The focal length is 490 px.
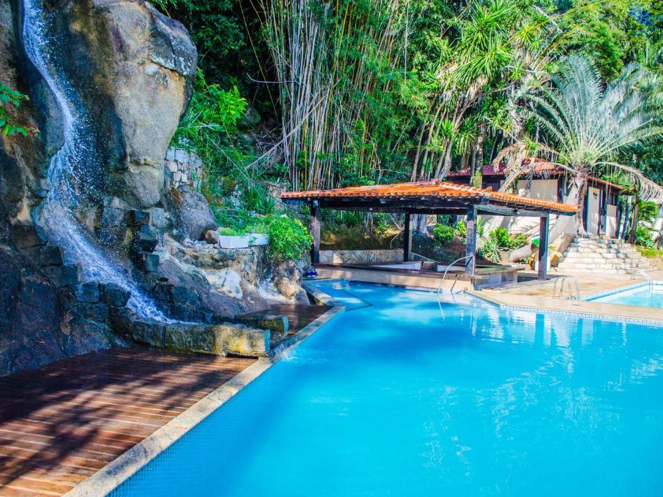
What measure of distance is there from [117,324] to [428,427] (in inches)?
140

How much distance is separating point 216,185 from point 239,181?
96 centimetres

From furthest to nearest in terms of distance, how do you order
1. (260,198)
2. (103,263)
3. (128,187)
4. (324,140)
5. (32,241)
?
1. (324,140)
2. (260,198)
3. (128,187)
4. (103,263)
5. (32,241)

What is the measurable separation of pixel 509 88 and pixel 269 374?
1595cm

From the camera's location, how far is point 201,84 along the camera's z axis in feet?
37.3

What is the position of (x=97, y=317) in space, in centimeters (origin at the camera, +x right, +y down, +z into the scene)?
(-260, 77, 540)

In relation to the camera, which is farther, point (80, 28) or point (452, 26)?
point (452, 26)

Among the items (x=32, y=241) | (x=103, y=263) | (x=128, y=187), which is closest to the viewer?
(x=32, y=241)

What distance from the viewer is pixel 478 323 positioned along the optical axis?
27.5 feet

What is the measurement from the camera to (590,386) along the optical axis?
5396mm

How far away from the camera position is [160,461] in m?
3.07

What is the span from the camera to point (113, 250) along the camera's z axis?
21.7 feet

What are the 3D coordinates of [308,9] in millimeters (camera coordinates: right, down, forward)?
(-618, -6298, 12806)

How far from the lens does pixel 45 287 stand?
489cm

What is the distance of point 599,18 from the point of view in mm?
20064

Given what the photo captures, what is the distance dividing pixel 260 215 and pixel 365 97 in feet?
21.4

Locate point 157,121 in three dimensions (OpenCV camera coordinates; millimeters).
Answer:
(-2810, -2051, 7855)

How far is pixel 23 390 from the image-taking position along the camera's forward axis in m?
3.86

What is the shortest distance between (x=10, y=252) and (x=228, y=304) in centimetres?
331

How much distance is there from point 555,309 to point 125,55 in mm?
8544

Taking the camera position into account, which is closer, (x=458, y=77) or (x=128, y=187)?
(x=128, y=187)

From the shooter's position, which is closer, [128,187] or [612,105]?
[128,187]

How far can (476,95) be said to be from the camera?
1715 cm
